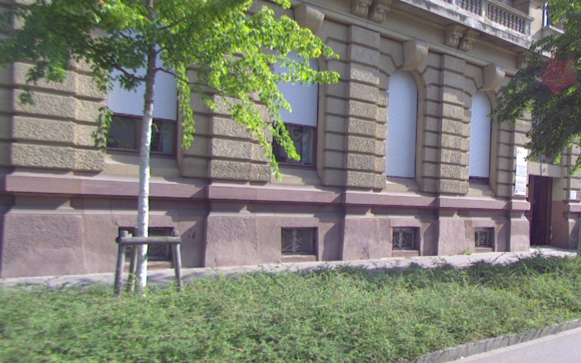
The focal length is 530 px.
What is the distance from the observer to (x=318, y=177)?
493 inches

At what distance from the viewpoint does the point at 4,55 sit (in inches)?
226

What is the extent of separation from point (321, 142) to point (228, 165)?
259 centimetres

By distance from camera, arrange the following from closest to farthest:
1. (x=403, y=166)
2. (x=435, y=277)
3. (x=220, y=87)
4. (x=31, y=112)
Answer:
1. (x=220, y=87)
2. (x=435, y=277)
3. (x=31, y=112)
4. (x=403, y=166)

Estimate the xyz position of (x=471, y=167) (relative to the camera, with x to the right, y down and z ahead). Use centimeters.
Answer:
(560, -44, 1575)

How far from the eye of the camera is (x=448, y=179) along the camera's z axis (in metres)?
14.5

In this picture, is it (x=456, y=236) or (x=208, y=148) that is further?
(x=456, y=236)

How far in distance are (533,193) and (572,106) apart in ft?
26.5

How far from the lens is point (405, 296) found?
6929 mm

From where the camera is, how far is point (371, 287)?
24.3 ft

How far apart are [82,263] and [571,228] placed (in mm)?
15907

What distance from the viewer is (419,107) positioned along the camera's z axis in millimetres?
14473

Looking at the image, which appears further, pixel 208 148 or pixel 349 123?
pixel 349 123

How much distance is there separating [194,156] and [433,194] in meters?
6.85

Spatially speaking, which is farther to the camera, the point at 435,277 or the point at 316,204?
the point at 316,204

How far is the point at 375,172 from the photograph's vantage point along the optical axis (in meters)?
13.0

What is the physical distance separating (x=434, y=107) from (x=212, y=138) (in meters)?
6.63

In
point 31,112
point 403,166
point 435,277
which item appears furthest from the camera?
point 403,166

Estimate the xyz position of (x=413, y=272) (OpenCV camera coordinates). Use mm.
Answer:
(1950, 1387, 8122)

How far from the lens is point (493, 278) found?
8.69 meters

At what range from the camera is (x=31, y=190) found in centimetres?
920

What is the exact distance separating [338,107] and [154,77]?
695 centimetres

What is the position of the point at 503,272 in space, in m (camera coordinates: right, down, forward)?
(3.44, 1.41, 8.11)
